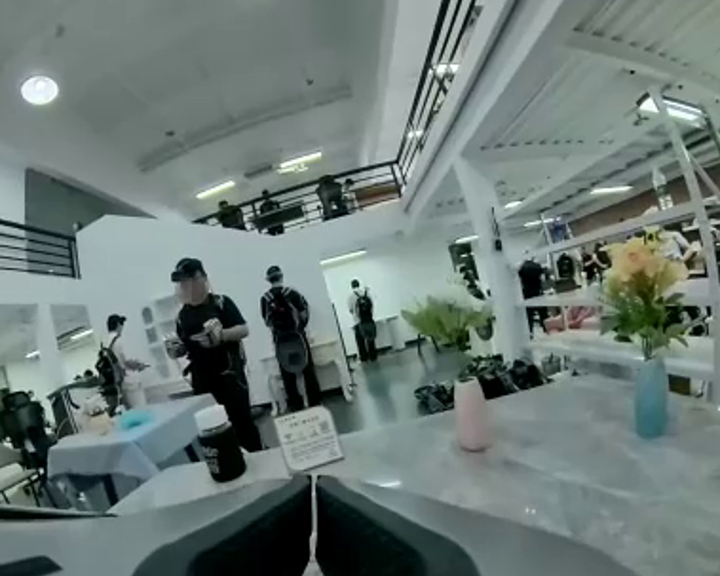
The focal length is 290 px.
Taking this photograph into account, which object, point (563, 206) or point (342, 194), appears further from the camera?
point (342, 194)

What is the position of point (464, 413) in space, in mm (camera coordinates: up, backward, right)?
(-207, -455, 184)

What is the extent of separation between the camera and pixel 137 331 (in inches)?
127.40

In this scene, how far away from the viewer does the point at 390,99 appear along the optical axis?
4.939m

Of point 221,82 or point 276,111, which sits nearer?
point 221,82

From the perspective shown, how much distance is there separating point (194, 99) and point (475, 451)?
6.328 m

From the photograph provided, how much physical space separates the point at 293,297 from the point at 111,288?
9.343ft

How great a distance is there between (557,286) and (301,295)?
2.752 metres

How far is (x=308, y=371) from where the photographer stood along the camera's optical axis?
10.362 feet

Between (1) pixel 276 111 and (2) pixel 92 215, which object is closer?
(2) pixel 92 215

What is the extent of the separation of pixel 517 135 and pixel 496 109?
1.239 m

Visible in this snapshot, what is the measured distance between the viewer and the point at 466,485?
354 mm

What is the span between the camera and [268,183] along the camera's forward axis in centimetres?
579.4

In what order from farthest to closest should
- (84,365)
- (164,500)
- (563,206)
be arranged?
(84,365) > (563,206) > (164,500)

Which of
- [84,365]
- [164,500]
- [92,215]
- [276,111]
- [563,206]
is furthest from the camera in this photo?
[276,111]

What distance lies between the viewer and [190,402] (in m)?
1.337

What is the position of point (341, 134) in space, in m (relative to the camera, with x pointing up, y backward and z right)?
(3.268, -5.888, -0.327)

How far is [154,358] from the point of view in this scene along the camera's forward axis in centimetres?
321.6

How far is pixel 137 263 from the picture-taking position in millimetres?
3380

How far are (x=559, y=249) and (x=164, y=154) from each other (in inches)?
284.36

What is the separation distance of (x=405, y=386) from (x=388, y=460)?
2.996 meters

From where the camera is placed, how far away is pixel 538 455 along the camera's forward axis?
37.8 cm

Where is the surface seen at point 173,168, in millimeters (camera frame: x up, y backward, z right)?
(2860, -5544, -4036)
